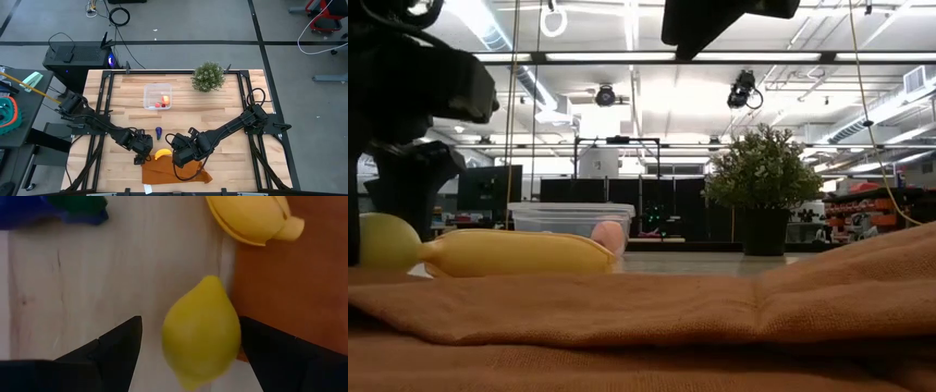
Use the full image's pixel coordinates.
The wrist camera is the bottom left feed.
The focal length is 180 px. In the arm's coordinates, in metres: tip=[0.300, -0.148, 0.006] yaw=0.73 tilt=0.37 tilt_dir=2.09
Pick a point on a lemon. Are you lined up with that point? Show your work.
Lemon: at (201, 329)
Going straight down, the gripper lands at: (191, 326)
Offset right in the image: about 0.001 m
Offset up in the image: about 0.002 m
Image right, in the arm's axes = (cos(yaw), sin(yaw)) = (cos(0.73), sin(0.73)) = (0.745, 0.667)
Image up, in the arm's axes = (-sin(yaw), cos(yaw)) = (-0.667, 0.745)
Move = offset right * image right + offset up * image up = 0.001 * (0.745, 0.667) + 0.002 * (-0.667, 0.745) = (-0.001, 0.002) m
New position = tip + move = (0.300, -0.148) + (-0.001, 0.002) = (0.299, -0.146) m
Distance to move = sqrt((-0.001)^2 + 0.002^2) = 0.002 m
Lined up (within 0.02 m)? 0.002 < 0.02, so yes
